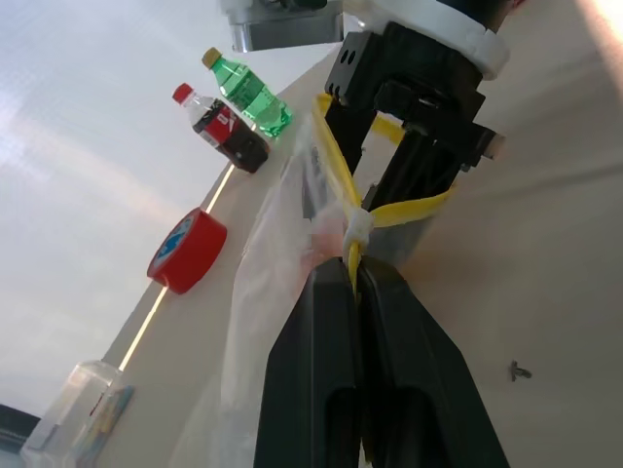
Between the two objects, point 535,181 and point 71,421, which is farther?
point 71,421

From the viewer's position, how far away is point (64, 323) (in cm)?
74.3

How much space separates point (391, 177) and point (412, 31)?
0.054 metres

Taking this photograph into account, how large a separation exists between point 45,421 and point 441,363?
51.0 cm

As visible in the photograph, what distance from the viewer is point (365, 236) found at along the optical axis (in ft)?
0.306

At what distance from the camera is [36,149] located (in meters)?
0.730

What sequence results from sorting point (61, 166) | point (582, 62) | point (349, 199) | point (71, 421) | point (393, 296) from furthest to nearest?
point (61, 166), point (71, 421), point (582, 62), point (349, 199), point (393, 296)

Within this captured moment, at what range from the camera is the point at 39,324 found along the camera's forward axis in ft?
2.367

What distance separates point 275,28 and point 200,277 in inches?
14.76

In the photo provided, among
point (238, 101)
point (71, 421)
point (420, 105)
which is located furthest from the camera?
point (238, 101)

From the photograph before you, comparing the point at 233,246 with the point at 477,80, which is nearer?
the point at 477,80

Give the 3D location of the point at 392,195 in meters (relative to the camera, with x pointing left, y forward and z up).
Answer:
(-0.034, 0.161, 0.016)

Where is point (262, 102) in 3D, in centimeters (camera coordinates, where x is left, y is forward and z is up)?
(7.8, 61.2, 20.9)

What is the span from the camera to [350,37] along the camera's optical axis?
0.512 feet

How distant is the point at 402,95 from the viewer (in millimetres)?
140

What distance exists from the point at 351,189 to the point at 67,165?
82.7cm

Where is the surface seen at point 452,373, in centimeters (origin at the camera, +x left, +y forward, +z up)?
(-2.3, 6.2, -2.2)

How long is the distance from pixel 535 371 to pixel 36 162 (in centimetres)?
87.1

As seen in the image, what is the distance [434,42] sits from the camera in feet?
0.442

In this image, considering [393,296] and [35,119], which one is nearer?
[393,296]

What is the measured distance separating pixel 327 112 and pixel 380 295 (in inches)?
4.63

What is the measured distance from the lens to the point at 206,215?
0.506 meters

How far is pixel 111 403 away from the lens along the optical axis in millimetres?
397
